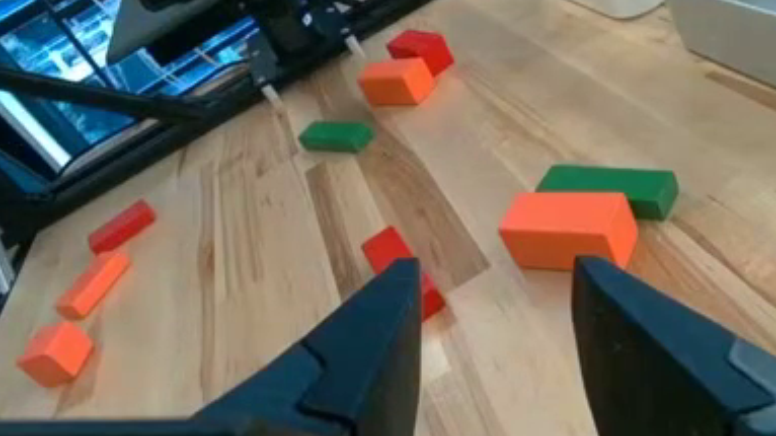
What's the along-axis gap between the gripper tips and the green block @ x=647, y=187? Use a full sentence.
Along the gripper's pointing direction, the green block @ x=647, y=187 lies ahead of the fingertips by 0.220 m.
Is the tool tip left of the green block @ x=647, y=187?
yes
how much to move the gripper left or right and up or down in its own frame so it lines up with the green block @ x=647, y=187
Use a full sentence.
The sideways and vertical offset from the gripper's axis to the green block @ x=647, y=187 is 0.097 m right and 0.072 m down.
